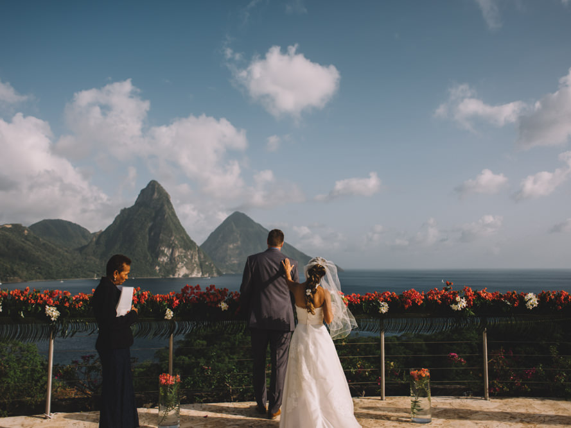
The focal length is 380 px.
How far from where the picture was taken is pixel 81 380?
5353 mm

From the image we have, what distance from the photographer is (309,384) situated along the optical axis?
157 inches

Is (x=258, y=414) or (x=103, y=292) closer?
(x=103, y=292)

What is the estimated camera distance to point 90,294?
5066 millimetres

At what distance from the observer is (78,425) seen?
15.0 feet

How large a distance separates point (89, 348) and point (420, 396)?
132ft

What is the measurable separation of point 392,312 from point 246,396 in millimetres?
2415

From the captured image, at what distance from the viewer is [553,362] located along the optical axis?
6230mm

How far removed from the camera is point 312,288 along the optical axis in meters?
4.09

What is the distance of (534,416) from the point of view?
15.7 feet

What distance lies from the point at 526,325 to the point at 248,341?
8.06 m

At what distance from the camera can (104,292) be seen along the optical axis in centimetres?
361

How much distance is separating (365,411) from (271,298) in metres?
2.01

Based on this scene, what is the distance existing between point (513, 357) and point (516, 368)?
268 cm

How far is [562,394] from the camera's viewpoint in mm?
5601

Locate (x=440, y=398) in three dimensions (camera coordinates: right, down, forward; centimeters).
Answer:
(227, 271, 560)

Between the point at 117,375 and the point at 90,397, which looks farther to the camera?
the point at 90,397

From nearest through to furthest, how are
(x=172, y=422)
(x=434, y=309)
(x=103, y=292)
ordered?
1. (x=103, y=292)
2. (x=172, y=422)
3. (x=434, y=309)

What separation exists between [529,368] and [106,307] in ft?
21.1

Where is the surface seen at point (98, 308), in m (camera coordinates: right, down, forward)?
(-1.77, 0.90, 3.66)

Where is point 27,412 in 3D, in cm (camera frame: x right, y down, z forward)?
(-332, 257, 499)

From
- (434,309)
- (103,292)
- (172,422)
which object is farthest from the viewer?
(434,309)

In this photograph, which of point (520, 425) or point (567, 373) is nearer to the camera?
point (520, 425)
